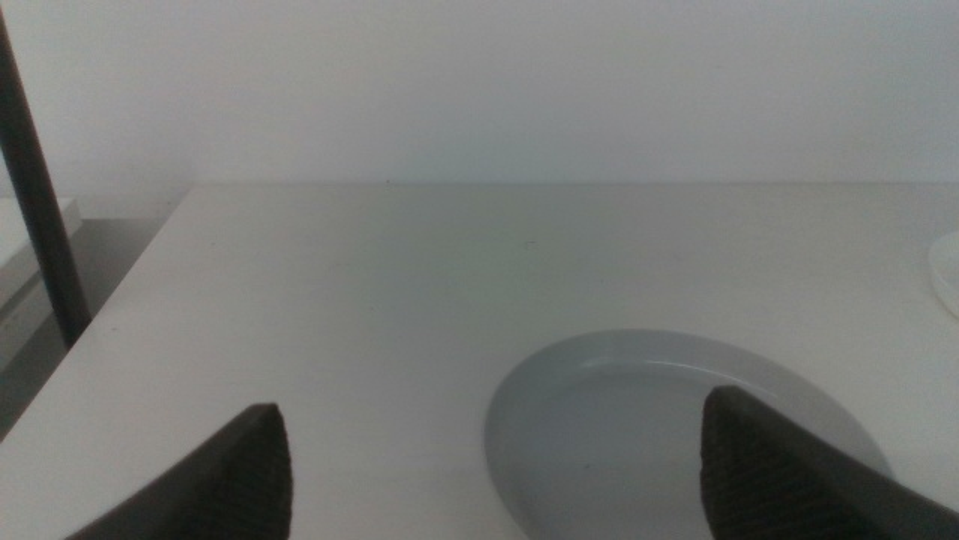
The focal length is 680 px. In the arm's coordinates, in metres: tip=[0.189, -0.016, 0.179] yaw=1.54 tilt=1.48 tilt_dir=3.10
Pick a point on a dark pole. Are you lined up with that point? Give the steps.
Dark pole: pixel (18, 132)
Going straight down, the gripper lands: below the picture
Error right in the picture ≈ -0.244 m
Error up in the picture ≈ 0.265 m
Picture right, in the arm's axes = (cos(yaw), sin(yaw)) = (cos(1.54), sin(1.54)) = (0.031, 1.000)
Picture up, in the arm's axes = (-sin(yaw), cos(yaw)) = (-1.000, 0.031)
Move = error right × picture right + error up × picture up = -0.244 × (0.031, 1.000) + 0.265 × (-1.000, 0.031) = (-0.273, -0.236) m
Goal = tip + move = (0.189, -0.016) + (-0.273, -0.236) = (-0.084, -0.252) m
Distance to move = √((-0.273)² + (-0.236)²) = 0.361 m
Lined up (within 0.02 m)? 0.361 ≥ 0.02, so no
